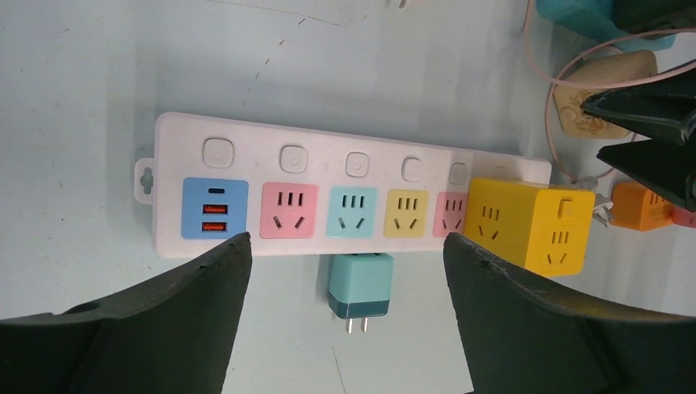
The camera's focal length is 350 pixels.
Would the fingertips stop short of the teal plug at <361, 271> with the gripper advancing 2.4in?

no

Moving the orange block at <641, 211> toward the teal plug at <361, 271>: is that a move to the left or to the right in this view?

left

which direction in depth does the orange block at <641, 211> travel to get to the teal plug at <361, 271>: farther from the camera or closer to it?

closer

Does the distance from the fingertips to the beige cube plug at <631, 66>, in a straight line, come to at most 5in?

no

